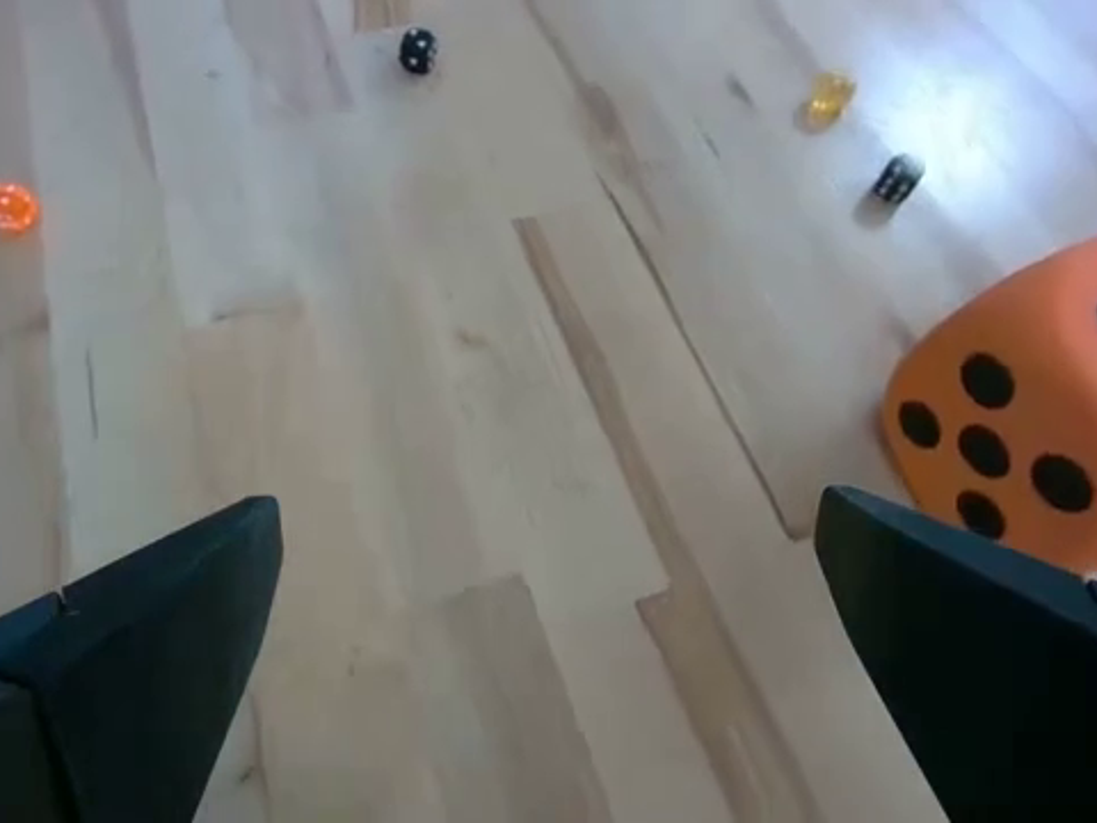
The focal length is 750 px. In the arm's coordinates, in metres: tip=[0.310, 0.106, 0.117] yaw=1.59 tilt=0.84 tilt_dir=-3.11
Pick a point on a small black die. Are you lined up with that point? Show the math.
Small black die: at (417, 46)
Where the gripper would land if it went straight down: (537, 668)
Error right in the image ≈ -0.047 m
Error up in the image ≈ 0.260 m
Image right, in the arm's axes = (cos(yaw), sin(yaw)) = (cos(1.59), sin(1.59)) = (-0.019, 1.000)
Image up, in the arm's axes = (-sin(yaw), cos(yaw)) = (-1.000, -0.019)
Move = error right × image right + error up × image up = -0.047 × (-0.019, 1.000) + 0.260 × (-1.000, -0.019) = (-0.259, -0.052) m
Goal = tip + move = (0.310, 0.106) + (-0.259, -0.052) = (0.051, 0.054) m
Length of the move = √((-0.259)² + (-0.052)²) = 0.264 m
Lined up (within 0.02 m)? 0.264 ≥ 0.02, so no
